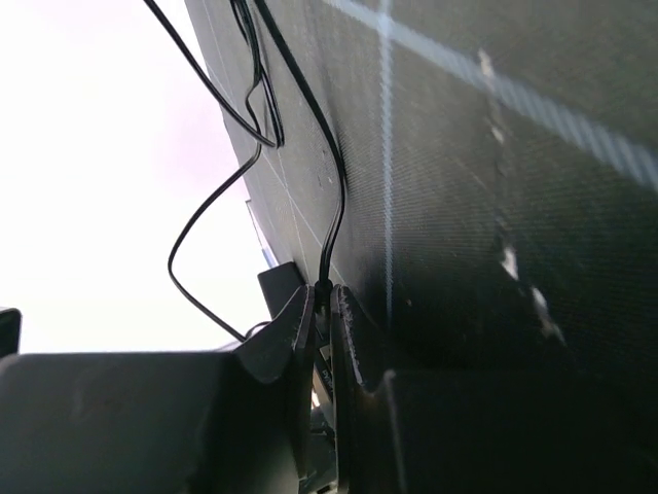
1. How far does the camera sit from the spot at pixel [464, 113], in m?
0.051 m, roughly.
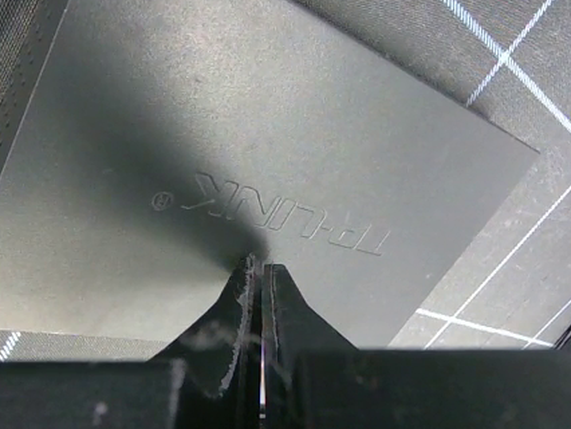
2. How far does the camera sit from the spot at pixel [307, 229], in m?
0.152 m, roughly.
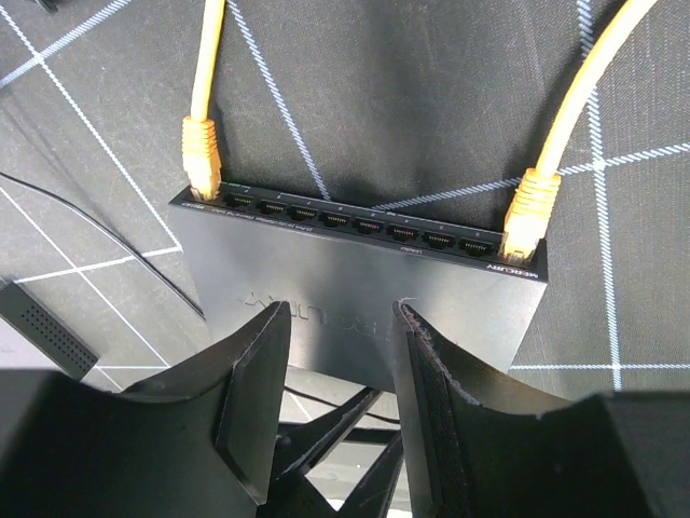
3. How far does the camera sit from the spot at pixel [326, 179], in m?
0.181 m, roughly.
